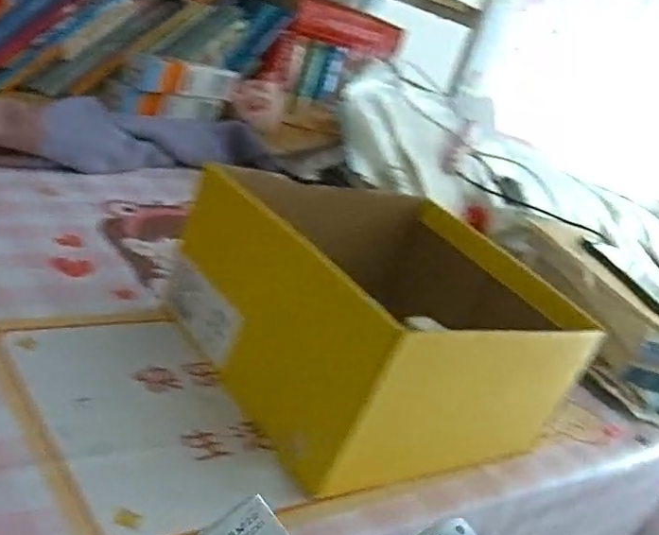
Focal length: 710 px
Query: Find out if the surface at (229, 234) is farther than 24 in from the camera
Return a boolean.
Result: False
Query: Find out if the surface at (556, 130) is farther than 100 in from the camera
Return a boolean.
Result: False
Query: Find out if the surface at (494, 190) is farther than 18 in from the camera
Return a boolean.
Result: True
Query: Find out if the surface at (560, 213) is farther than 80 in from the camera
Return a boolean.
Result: False
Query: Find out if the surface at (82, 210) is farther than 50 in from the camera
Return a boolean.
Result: False
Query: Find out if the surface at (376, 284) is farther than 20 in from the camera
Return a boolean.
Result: True
